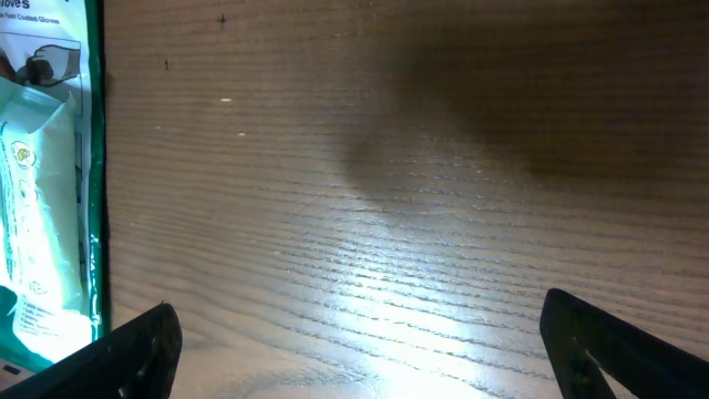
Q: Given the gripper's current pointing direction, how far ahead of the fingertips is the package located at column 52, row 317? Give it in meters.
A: Estimated 0.095 meters.
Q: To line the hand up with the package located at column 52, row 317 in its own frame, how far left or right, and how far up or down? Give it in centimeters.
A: Go 18.4 centimeters left and 8.6 centimeters down.
